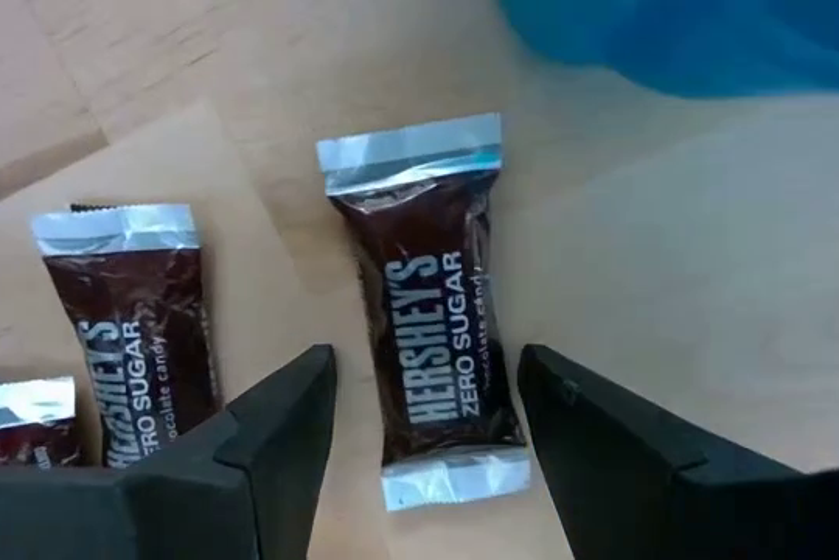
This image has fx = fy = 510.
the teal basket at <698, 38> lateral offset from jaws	right 43mm
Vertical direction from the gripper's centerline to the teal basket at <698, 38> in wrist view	up
